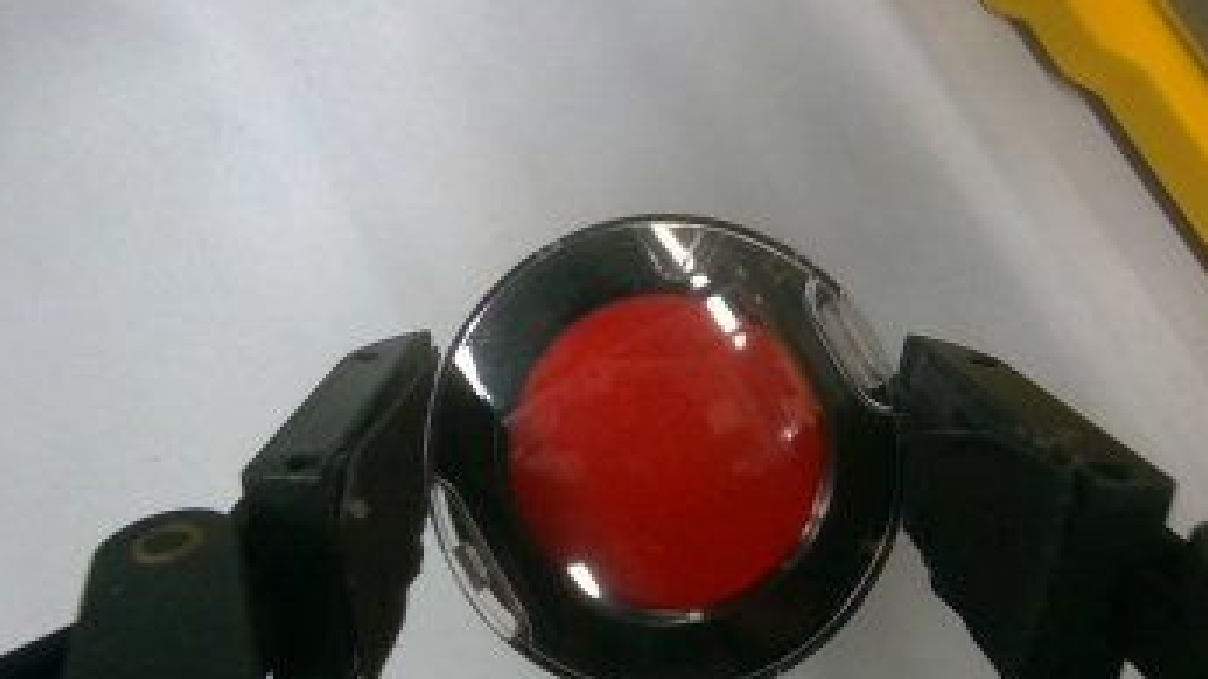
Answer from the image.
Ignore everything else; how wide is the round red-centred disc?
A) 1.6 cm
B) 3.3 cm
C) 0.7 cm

B) 3.3 cm

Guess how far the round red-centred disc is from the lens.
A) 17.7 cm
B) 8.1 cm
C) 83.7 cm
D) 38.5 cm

B) 8.1 cm

